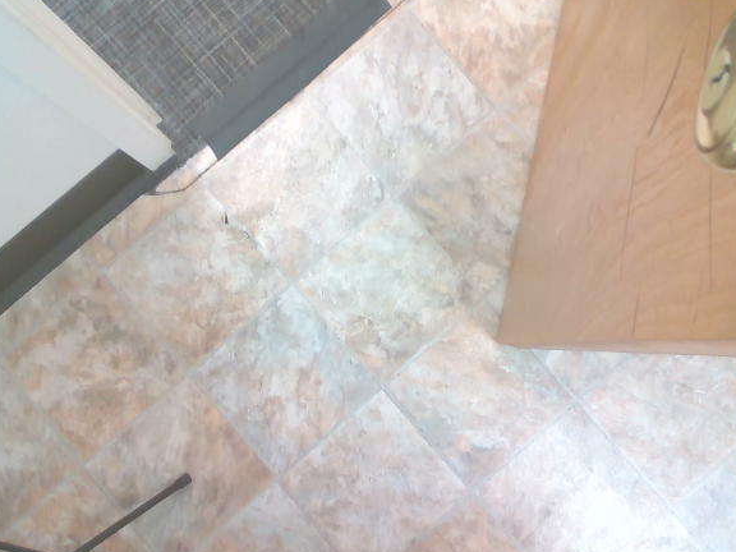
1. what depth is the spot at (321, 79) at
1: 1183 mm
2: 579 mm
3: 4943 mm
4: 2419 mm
1
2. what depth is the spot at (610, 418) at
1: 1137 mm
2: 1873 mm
1
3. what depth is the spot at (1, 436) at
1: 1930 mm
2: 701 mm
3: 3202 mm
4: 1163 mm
4
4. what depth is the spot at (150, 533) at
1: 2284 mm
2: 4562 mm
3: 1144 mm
3
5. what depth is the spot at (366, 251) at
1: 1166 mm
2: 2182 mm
1
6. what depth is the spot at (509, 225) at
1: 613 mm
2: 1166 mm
2
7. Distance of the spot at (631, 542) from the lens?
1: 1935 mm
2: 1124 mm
2
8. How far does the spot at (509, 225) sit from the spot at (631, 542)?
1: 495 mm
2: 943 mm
1
